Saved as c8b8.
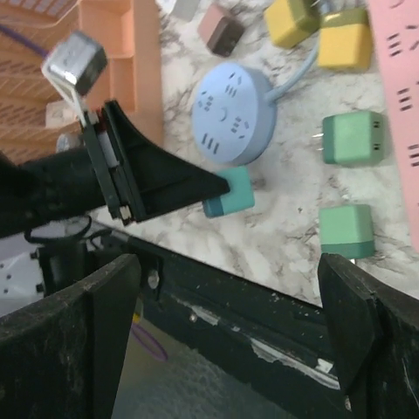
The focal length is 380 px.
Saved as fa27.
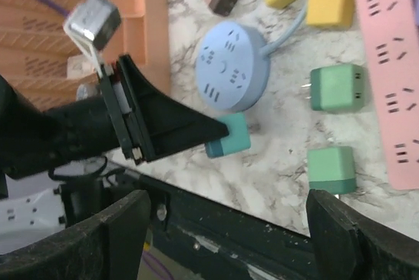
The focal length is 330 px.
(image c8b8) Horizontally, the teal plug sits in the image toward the right.
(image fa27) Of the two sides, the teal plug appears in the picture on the right.
